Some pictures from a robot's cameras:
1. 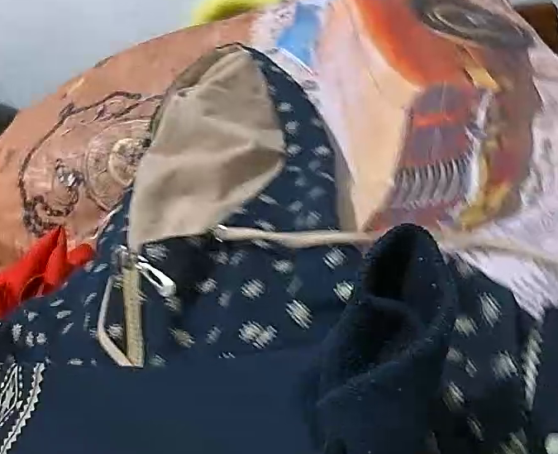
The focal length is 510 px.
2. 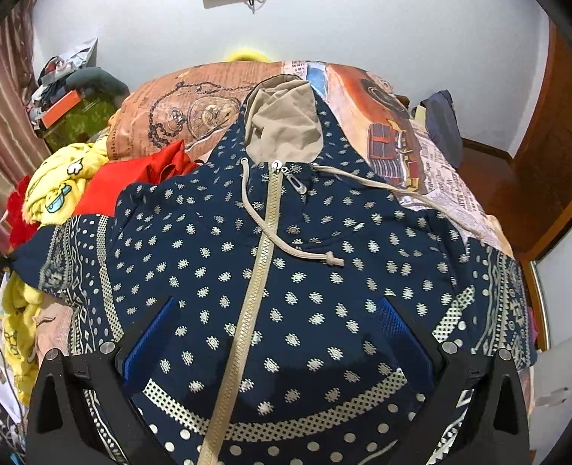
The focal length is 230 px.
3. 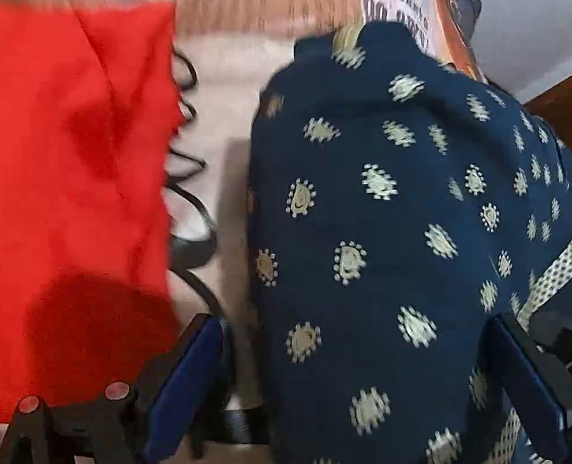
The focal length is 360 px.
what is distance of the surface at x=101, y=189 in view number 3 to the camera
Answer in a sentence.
The camera sees the surface at x=101, y=189 in view number 3 at a depth of 145 millimeters.
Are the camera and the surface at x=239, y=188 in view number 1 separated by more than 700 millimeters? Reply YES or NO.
NO.
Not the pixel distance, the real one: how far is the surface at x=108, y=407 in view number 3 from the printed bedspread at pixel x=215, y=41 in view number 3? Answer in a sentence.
The actual distance between the surface at x=108, y=407 in view number 3 and the printed bedspread at pixel x=215, y=41 in view number 3 is close to 240 millimeters.
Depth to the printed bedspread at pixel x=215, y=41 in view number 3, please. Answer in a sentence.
The printed bedspread at pixel x=215, y=41 in view number 3 has a depth from the camera of 230 millimeters.
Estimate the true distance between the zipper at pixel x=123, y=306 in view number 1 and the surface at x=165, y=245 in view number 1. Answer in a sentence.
The direct distance between the zipper at pixel x=123, y=306 in view number 1 and the surface at x=165, y=245 in view number 1 works out to 46 millimeters.
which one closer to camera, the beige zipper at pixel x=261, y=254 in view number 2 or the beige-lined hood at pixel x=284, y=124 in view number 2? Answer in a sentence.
Comparing the beige zipper at pixel x=261, y=254 in view number 2 with the beige-lined hood at pixel x=284, y=124 in view number 2, the nearer to the camera is the beige zipper.
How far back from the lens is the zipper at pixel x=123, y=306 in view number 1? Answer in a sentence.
Measured from the camera, the zipper at pixel x=123, y=306 in view number 1 is 291 millimeters away.
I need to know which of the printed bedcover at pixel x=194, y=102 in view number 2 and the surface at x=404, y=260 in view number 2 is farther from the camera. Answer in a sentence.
Comparing the surface at x=404, y=260 in view number 2 and the printed bedcover at pixel x=194, y=102 in view number 2, the more distant object is the printed bedcover at pixel x=194, y=102 in view number 2.
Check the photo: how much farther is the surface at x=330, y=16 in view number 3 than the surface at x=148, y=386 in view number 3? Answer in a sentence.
The surface at x=330, y=16 in view number 3 is farther from the camera than the surface at x=148, y=386 in view number 3 by 166 millimeters.
